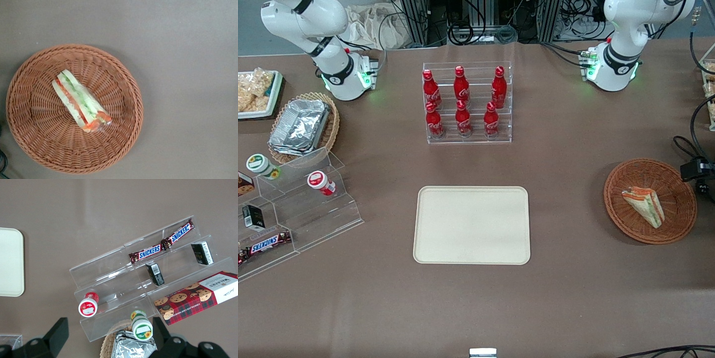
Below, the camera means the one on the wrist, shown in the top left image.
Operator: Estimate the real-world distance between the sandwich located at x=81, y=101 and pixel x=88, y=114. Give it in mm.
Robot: roughly 30 mm
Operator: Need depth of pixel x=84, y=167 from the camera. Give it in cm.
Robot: 54.2 cm, roughly.
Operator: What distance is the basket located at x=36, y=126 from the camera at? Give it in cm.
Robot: The depth is 55.0 cm.
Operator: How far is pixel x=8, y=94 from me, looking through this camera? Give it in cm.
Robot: 50.2 cm from the camera.
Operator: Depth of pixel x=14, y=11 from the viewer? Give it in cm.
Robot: Looks like 51.5 cm.
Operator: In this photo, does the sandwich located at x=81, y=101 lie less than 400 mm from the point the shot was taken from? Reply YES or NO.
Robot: NO
